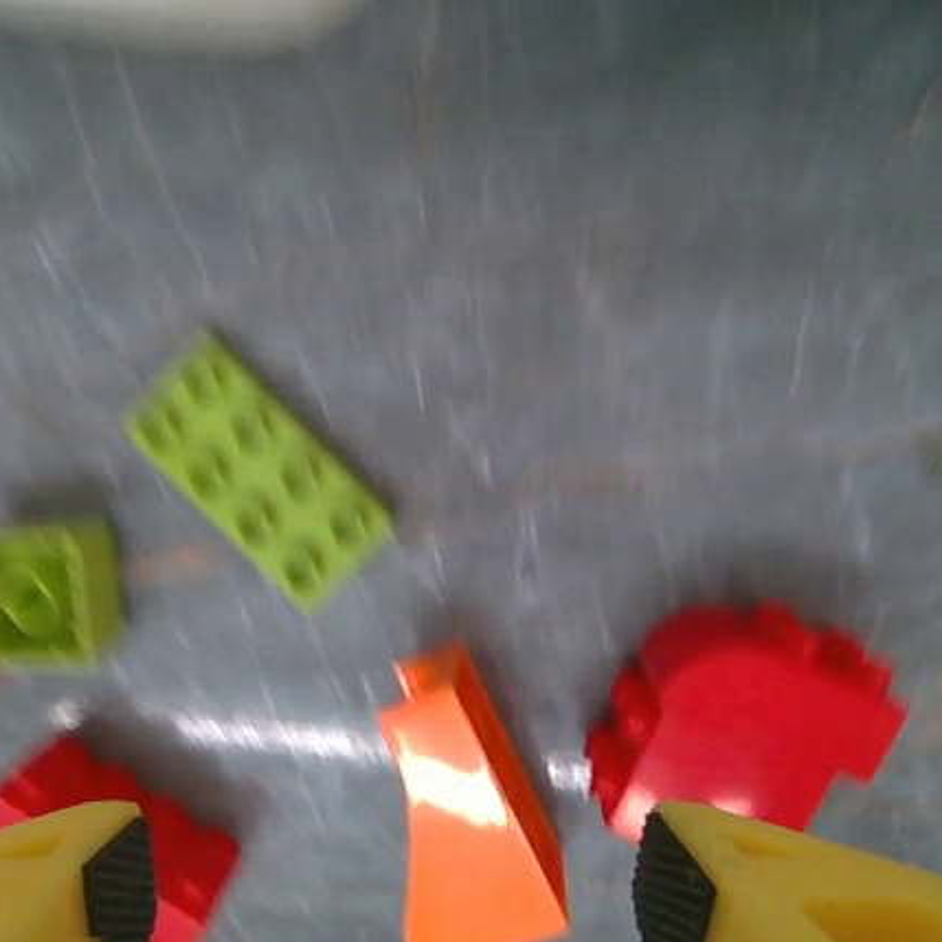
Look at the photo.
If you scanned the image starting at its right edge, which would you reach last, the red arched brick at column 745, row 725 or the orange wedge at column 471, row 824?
the orange wedge
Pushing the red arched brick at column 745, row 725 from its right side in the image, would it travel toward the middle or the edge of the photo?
the middle
